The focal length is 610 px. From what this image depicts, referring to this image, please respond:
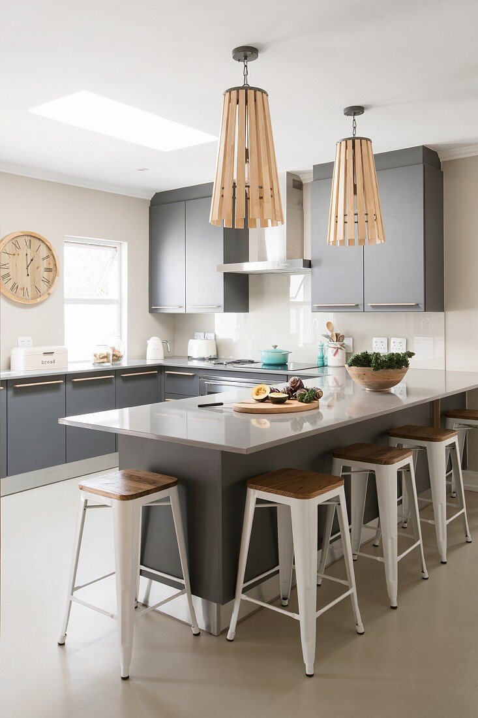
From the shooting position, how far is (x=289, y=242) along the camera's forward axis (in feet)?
17.0

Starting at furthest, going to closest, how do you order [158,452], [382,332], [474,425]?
[382,332]
[474,425]
[158,452]

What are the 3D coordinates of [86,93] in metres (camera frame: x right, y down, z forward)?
(-0.87, -1.52, 3.47)

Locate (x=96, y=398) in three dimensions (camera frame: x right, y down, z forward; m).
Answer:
(-1.19, 0.33, 5.07)

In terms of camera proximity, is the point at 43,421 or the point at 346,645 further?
the point at 43,421

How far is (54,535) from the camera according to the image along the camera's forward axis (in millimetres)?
3691

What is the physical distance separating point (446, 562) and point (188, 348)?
3.47 m

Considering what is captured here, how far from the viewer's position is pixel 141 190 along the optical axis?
19.4 ft

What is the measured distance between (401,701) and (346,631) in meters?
0.48

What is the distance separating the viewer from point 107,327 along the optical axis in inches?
234

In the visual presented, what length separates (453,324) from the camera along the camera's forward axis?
4.64m

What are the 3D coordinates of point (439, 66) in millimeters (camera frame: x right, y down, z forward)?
(991, -1443, 2998)

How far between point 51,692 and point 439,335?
3644mm

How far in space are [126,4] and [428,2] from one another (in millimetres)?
1198

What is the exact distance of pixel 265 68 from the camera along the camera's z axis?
3.01 metres

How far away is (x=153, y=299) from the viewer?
20.1ft

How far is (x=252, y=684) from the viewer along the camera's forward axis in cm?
218

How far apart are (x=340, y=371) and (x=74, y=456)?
7.37 ft

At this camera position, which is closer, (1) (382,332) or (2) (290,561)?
(2) (290,561)

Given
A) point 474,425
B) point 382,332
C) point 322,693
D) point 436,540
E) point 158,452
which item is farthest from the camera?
point 382,332

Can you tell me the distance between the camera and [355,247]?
4.64 meters

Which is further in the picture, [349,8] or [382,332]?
[382,332]

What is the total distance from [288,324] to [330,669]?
11.8ft
